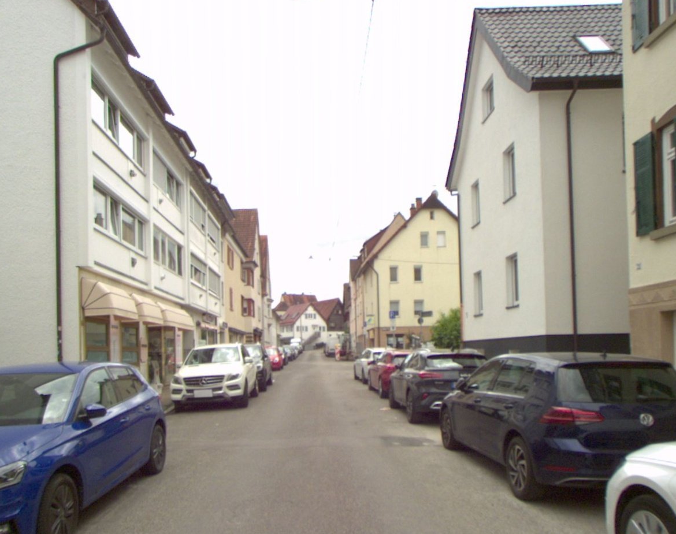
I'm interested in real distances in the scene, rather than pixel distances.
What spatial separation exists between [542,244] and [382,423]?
19.3 feet

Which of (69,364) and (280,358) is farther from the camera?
(280,358)

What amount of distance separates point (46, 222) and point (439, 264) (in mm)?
38153

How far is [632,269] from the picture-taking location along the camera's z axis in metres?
9.76

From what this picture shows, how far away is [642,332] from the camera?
932 centimetres

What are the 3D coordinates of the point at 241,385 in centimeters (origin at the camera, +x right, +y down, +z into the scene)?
(-247, 300, 1280)

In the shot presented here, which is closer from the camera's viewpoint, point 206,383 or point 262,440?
point 262,440

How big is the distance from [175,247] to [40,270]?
9.40 metres

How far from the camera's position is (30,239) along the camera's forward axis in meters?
12.4

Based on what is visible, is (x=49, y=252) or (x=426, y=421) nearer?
(x=426, y=421)

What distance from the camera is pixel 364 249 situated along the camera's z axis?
6601cm

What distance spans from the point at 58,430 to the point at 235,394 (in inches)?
341

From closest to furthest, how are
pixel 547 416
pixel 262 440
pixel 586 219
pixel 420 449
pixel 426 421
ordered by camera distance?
pixel 547 416, pixel 420 449, pixel 262 440, pixel 426 421, pixel 586 219

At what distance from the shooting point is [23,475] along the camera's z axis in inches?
136

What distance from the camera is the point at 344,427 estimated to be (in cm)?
1022

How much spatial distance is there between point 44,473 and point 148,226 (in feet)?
48.6

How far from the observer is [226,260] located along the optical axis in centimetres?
3443

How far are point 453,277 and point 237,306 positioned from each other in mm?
19549

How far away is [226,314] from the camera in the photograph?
111ft

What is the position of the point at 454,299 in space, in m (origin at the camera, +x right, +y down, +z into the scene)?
(9.92, 3.03, 46.86)

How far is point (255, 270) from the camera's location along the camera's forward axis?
51565 mm

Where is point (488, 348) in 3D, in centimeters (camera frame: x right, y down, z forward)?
(465, 263, 1669)

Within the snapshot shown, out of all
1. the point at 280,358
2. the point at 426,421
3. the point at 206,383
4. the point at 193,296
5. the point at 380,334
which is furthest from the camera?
the point at 380,334
